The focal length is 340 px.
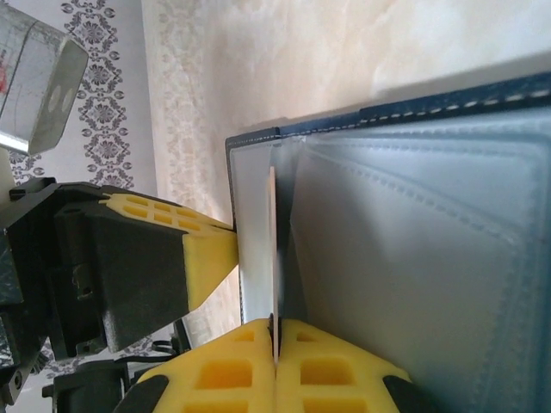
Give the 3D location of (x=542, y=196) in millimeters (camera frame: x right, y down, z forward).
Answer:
(37, -2, 47)

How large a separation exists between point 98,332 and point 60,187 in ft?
0.213

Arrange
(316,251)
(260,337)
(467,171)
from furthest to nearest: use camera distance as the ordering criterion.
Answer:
(316,251) > (260,337) > (467,171)

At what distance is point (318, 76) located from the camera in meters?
0.094

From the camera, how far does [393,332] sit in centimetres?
7.5

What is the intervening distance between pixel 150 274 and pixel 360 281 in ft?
0.284

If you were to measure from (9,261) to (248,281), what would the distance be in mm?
90

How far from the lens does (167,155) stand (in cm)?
40.0

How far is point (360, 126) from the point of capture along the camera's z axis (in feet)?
0.258

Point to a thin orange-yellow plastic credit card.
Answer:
(273, 250)

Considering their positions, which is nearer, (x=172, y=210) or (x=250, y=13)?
(x=250, y=13)

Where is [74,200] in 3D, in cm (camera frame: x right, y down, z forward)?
(-8.5, -0.4, 14.3)

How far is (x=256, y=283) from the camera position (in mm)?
148

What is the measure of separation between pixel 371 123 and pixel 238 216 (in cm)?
9.7

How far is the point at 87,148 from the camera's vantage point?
0.559 meters

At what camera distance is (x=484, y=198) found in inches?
2.14

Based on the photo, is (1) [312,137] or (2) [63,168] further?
(2) [63,168]

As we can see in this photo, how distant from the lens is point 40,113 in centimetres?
10.8
